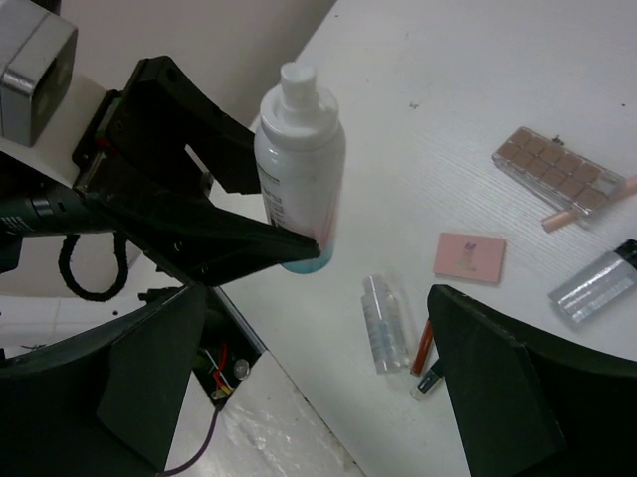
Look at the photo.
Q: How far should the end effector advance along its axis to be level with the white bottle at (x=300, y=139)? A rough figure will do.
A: 0.06 meters.
